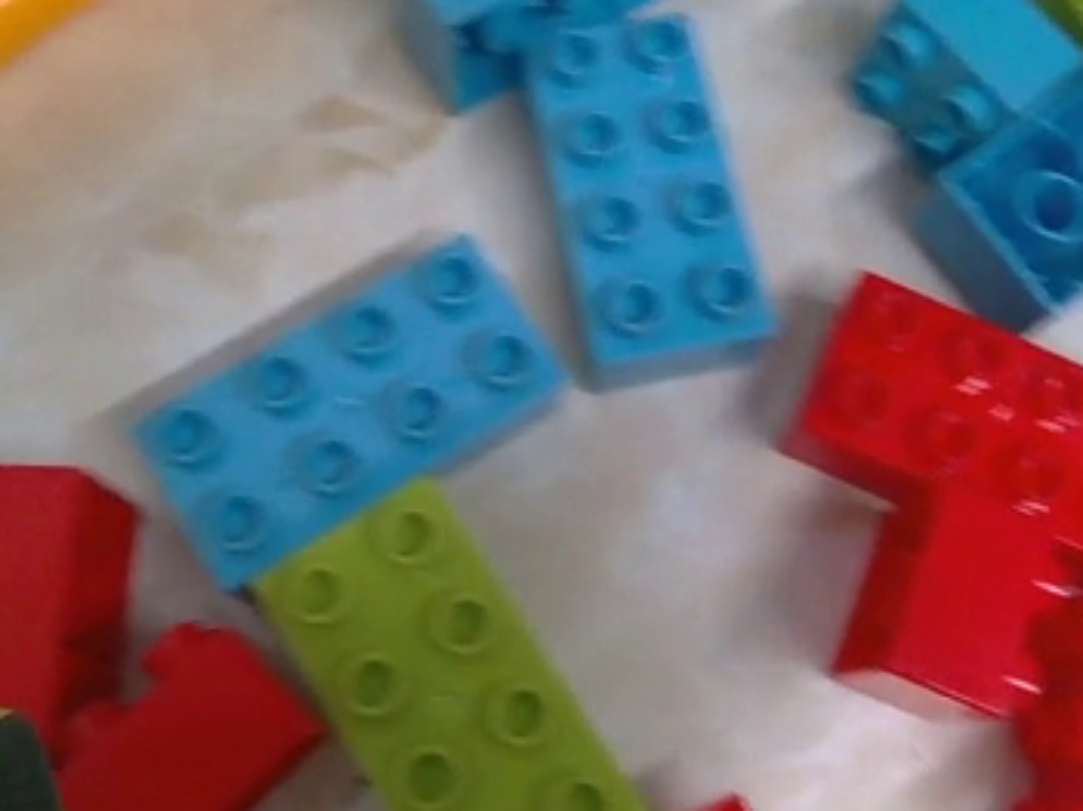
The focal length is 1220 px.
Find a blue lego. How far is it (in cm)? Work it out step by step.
Pixel: (430, 365)
Edges: (176, 509), (522, 311)
Apparent span = sqrt((522 - 176)^2 + (509 - 311)^2) = 399 px
Physical span: about 6.2 cm
Distance from the camera = focal length * physical span / apparent span = 1220 * 6.2 / 399 = 19.0 cm
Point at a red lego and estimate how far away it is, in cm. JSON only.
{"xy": [165, 772], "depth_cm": 16.5}
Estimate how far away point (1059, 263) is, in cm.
22.1
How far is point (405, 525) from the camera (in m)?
0.190
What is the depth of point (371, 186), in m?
0.228
